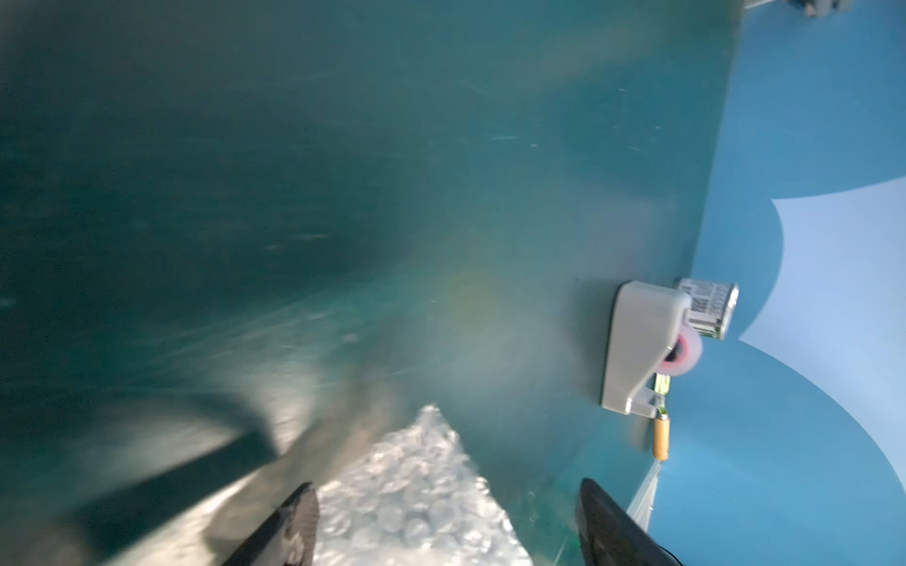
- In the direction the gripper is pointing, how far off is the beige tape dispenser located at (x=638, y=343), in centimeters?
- Estimated 16.6 cm.
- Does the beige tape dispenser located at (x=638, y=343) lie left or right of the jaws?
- From what I can see, right.
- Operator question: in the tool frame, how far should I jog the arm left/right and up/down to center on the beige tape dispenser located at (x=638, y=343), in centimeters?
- Move 16.6 cm to the right and 7.7 cm down.
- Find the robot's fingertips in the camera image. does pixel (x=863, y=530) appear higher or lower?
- Pixel (x=863, y=530) is lower in the camera image.
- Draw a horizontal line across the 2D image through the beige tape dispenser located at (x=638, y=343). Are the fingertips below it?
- Yes.
